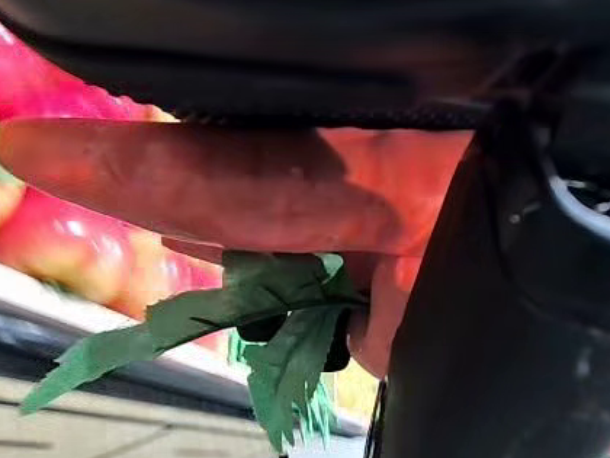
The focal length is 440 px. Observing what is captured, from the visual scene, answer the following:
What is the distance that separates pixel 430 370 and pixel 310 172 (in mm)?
43

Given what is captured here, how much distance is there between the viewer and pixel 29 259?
242 millimetres

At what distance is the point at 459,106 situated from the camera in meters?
0.06

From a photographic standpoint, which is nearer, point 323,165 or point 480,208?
point 480,208

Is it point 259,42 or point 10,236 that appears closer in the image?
point 259,42

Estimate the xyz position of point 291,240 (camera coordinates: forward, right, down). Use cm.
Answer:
(9.3, -0.3, 0.3)

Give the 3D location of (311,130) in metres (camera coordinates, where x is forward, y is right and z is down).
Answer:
(0.083, 0.002, -0.018)

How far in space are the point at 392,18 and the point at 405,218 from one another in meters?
0.05

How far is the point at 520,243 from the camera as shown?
52 millimetres

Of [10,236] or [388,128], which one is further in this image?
[10,236]

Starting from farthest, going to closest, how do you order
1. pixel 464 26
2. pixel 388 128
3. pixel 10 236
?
pixel 10 236, pixel 388 128, pixel 464 26

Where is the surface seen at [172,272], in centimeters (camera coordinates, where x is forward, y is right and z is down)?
(32.4, -9.3, 3.2)

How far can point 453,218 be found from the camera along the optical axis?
61 millimetres

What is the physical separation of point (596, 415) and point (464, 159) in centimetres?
4.1

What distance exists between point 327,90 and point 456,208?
0.02 m

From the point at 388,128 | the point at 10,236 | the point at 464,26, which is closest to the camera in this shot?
the point at 464,26

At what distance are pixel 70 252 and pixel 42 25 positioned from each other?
0.22 meters

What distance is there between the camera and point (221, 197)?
8.9 cm

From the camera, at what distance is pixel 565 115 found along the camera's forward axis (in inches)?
2.01

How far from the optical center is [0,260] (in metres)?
0.23

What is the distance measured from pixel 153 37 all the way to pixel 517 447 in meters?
0.07

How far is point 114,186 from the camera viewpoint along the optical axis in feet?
0.30

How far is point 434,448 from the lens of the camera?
7.0 cm
